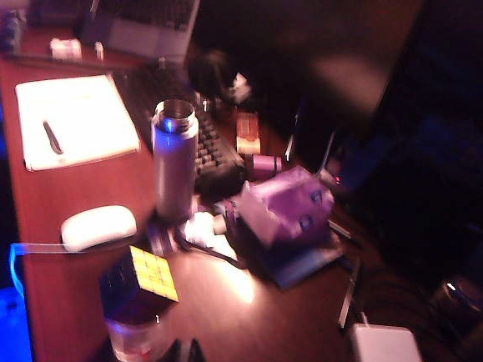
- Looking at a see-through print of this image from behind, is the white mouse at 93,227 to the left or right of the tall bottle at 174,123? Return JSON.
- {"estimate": "right"}
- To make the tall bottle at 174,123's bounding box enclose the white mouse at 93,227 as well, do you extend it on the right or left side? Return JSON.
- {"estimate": "left"}
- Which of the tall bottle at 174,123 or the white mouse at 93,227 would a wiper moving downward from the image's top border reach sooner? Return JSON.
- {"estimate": "the tall bottle"}
